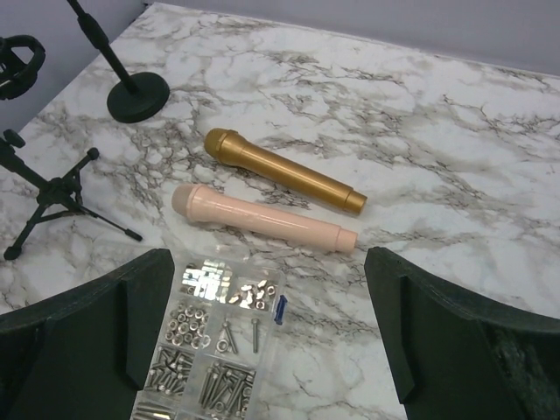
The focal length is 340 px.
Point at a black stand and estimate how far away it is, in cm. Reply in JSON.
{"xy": [55, 192], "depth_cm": 43.3}
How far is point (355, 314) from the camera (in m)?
0.368
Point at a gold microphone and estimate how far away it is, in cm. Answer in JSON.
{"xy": [226, 146], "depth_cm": 45.3}
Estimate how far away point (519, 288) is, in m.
0.354
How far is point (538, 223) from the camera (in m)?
0.383
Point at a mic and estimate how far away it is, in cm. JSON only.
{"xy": [195, 201], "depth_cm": 41.7}
